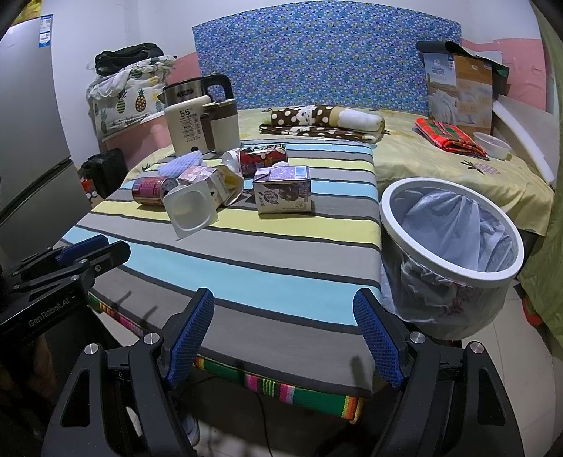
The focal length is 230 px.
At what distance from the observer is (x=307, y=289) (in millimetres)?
200

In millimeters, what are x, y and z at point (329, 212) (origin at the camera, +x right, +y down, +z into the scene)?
(63, -20, 294)

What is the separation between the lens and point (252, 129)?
1023mm

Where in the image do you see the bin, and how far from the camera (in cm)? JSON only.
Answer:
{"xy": [454, 248], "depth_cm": 34.3}

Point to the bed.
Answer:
[472, 174]

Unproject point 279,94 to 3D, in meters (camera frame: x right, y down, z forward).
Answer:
(-0.012, -0.949, 1.423)

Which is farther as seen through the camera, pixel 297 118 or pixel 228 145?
pixel 297 118

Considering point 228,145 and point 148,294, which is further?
point 228,145

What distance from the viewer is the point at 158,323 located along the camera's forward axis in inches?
6.91

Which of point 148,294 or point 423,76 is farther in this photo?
point 423,76

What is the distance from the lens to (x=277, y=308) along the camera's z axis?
7.34 inches

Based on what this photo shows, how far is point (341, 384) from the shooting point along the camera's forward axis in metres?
0.127

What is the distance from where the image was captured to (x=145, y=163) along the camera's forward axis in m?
0.853

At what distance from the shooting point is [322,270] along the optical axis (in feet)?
0.712

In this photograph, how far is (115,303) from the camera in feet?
0.635

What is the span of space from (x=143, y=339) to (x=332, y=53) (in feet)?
5.500

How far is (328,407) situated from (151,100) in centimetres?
147.0

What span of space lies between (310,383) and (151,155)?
3.489 feet

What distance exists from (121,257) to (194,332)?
11.5 centimetres
